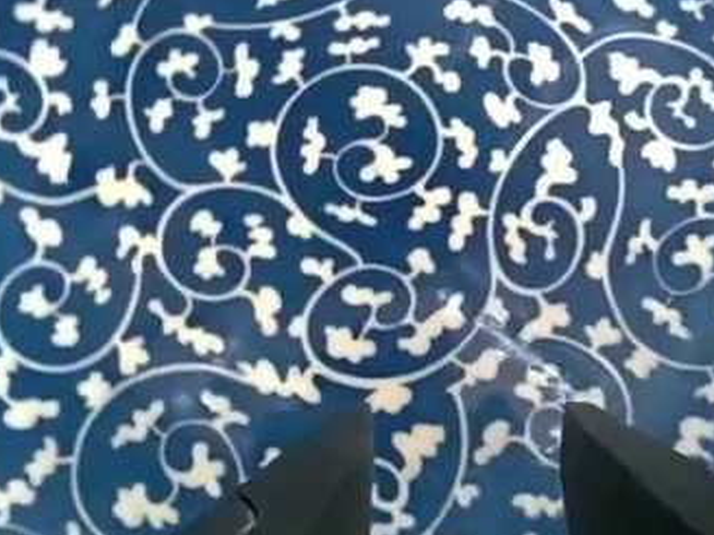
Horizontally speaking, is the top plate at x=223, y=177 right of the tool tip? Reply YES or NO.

NO

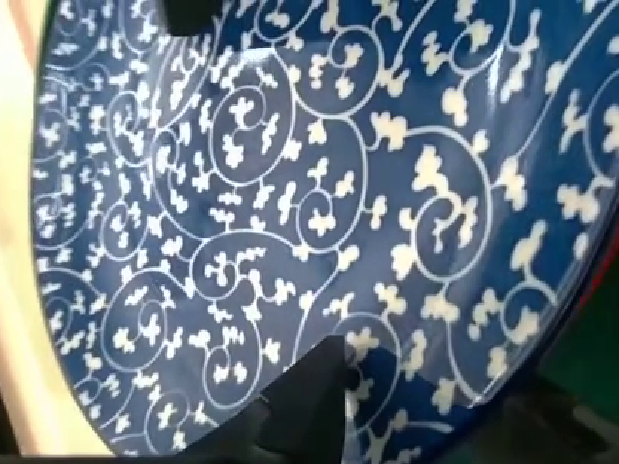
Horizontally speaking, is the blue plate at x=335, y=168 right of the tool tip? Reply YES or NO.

NO

